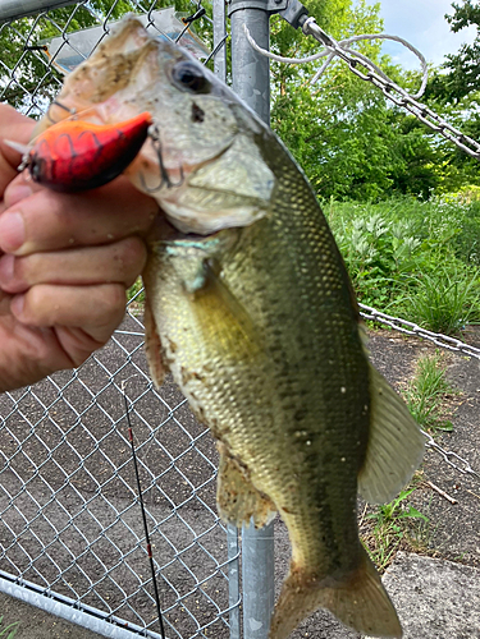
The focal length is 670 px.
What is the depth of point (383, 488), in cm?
34.3
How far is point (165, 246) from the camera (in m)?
0.314
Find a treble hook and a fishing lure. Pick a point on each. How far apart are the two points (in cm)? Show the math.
Treble hook: at (161, 166), depth: about 29.1 cm
Fishing lure: at (85, 152), depth: about 26.7 cm
Offset across the image: about 2.8 cm
Depth offset = 29.1 - 26.7 = 2.4 cm
Total distance = sqrt(offset across the image^2 + depth offset^2) = sqrt(2.8^2 + 2.4^2) = 3.7 cm
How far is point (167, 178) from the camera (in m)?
0.293
